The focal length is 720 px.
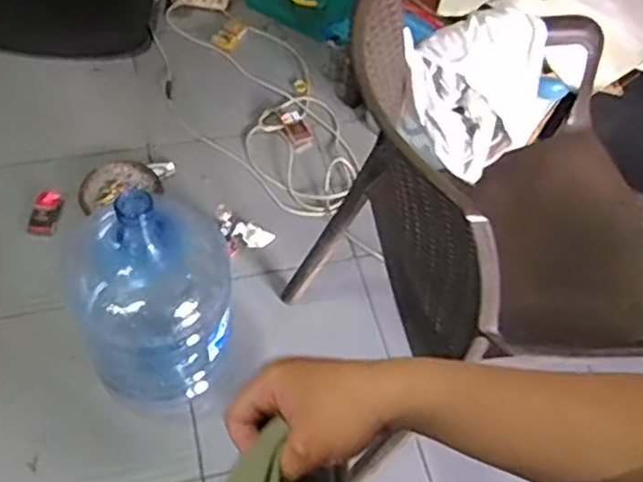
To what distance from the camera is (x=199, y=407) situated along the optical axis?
1.422 m

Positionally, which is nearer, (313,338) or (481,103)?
(481,103)

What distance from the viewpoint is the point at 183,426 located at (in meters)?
1.406

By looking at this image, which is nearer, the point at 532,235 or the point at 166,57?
the point at 532,235

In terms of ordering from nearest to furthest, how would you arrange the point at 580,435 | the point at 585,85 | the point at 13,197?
the point at 580,435, the point at 585,85, the point at 13,197

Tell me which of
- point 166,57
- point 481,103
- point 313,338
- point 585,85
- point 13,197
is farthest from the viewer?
point 166,57

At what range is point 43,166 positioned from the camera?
5.736 ft

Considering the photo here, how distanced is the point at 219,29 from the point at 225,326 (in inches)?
44.60

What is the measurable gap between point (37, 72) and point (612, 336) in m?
1.623

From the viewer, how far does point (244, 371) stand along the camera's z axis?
56.74 inches

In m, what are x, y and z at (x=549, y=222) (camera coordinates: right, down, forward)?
(0.360, -0.030, 1.139)

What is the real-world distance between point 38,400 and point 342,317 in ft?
2.073

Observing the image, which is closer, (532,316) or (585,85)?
(532,316)

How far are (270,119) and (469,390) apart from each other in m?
1.553

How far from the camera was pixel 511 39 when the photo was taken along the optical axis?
114.3 centimetres

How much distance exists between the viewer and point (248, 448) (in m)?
0.431

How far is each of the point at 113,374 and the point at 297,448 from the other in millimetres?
1035

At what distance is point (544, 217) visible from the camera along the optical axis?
1141 millimetres

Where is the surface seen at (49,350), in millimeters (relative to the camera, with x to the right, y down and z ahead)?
(-525, 211, 1392)

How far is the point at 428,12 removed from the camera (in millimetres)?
1513

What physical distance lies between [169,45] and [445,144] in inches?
47.64

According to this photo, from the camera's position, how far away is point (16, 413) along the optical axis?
1351 millimetres

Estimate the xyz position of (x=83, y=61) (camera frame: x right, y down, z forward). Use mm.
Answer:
(-659, -500, 1998)
